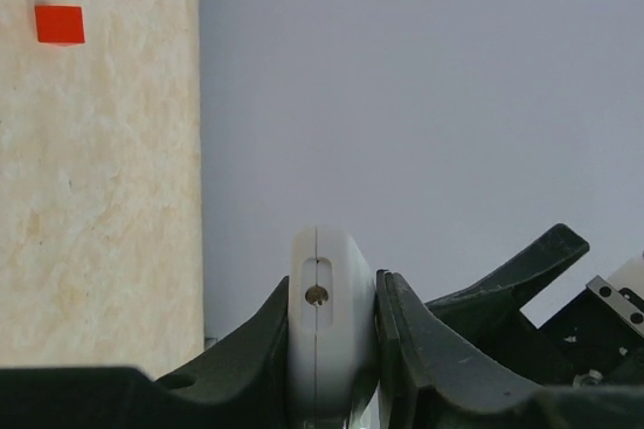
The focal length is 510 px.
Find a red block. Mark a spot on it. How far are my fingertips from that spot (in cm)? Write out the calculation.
Where the fingertips would meet: at (344, 284), depth ≈ 14.9 cm
Red block: at (59, 19), depth ≈ 36.1 cm
Forward = object depth - fingertip depth = 36.1 - 14.9 = 21.2 cm
Right of the fingertips ≈ -20.7 cm
Down from the fingertips ≈ -16.3 cm
Distance = √(forward² + right² + down²) = √(21.2² + (-20.7)² + (-16.3)²) = 33.8 cm
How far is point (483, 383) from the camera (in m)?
0.077
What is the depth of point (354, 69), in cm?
82.5
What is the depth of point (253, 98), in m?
0.834
